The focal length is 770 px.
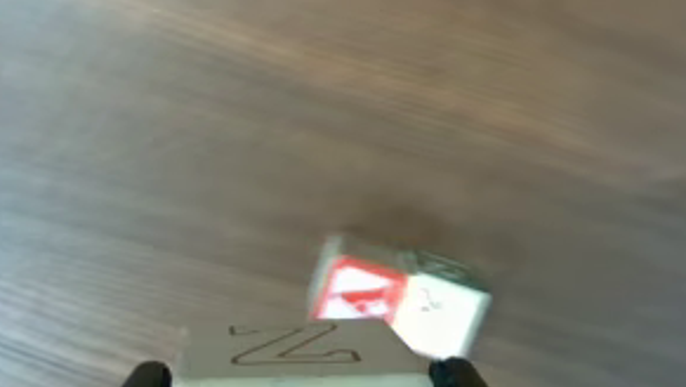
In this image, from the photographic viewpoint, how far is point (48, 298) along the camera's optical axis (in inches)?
12.74

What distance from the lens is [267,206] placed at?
315mm

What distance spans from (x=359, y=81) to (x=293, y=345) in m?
0.217

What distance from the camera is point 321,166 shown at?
0.311 metres

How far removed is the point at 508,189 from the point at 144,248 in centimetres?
15.1

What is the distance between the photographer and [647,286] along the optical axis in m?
0.326

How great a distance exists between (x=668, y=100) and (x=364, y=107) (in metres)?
0.121

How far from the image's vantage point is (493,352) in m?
0.333

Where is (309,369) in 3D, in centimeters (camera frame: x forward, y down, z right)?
(8.7, 1.9, -0.4)

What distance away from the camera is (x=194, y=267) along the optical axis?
321 millimetres

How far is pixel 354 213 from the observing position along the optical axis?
31.6 centimetres

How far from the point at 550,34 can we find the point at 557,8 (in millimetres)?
10

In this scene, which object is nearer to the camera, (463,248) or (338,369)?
(338,369)

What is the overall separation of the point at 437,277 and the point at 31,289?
17.0cm

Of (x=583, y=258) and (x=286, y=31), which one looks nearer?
(x=286, y=31)

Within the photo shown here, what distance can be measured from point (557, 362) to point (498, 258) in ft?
0.175

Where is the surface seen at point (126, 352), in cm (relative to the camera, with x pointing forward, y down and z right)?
(33.0, 6.8, -9.3)

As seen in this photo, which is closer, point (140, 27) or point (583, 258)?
point (140, 27)

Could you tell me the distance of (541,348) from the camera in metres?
0.333

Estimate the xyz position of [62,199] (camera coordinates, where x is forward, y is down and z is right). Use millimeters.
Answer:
(312, 2, -116)

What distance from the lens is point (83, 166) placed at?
309 mm

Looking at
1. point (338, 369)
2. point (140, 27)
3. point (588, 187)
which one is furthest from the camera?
point (588, 187)

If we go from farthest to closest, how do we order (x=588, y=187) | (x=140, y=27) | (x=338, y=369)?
(x=588, y=187)
(x=140, y=27)
(x=338, y=369)
